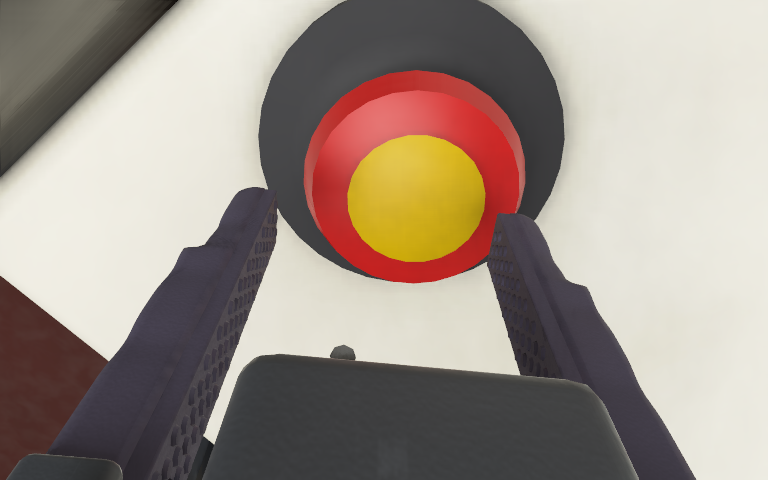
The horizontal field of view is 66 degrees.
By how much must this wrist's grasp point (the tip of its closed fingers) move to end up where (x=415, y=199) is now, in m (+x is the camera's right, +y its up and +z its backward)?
(0.009, 0.009, -0.015)

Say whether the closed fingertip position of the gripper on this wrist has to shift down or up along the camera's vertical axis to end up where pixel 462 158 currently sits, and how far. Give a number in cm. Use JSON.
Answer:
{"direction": "up", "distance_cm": 2.1}

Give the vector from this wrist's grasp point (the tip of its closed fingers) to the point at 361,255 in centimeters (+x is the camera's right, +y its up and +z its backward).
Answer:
(-0.8, -0.9, -3.3)

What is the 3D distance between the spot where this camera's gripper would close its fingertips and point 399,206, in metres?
0.018

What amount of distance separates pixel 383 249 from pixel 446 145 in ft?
0.132

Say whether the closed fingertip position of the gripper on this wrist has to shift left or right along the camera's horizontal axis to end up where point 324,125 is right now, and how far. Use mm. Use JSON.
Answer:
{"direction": "left", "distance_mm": 19}

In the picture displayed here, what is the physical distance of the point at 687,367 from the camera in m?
0.297

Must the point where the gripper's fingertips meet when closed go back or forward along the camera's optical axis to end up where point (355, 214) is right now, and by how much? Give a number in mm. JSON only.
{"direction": "forward", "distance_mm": 21}

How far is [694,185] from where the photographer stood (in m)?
0.253

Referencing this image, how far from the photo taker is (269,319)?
0.938 ft

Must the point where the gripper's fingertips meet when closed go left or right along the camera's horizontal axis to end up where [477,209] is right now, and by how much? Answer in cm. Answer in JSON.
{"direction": "right", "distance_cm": 2.9}

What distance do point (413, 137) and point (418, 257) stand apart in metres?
0.041

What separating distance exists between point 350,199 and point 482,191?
4.2 centimetres

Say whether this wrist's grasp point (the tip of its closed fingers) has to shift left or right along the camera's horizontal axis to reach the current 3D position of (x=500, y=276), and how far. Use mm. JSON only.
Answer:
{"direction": "right", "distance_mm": 30}

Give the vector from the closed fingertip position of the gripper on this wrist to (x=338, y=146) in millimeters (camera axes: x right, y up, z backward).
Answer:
(-15, 26, -16)

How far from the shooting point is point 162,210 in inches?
10.24

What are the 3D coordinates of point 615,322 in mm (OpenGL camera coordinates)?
(112, -40, -285)

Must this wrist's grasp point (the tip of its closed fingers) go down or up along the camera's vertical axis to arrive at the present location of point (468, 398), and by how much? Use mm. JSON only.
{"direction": "down", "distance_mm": 16}

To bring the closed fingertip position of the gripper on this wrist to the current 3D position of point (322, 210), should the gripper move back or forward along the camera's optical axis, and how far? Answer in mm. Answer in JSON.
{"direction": "forward", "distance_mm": 27}

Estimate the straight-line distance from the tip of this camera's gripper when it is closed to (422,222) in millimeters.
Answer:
22
